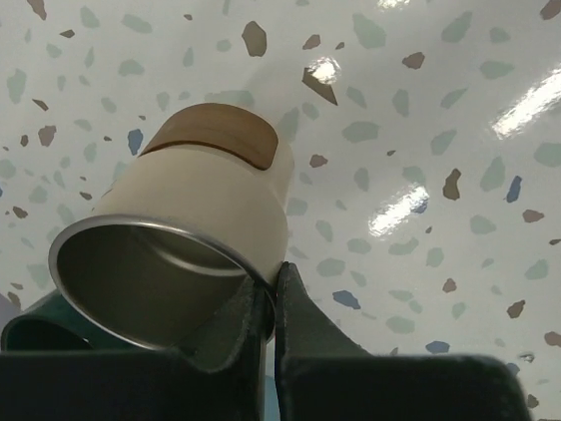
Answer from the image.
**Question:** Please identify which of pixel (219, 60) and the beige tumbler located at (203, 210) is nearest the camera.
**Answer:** The beige tumbler located at (203, 210)

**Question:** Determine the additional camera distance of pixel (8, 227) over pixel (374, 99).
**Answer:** 123mm

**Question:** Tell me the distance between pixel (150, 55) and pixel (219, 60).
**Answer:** 46mm

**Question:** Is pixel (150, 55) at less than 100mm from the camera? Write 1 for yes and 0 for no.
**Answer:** 0

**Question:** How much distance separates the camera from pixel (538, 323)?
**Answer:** 244mm

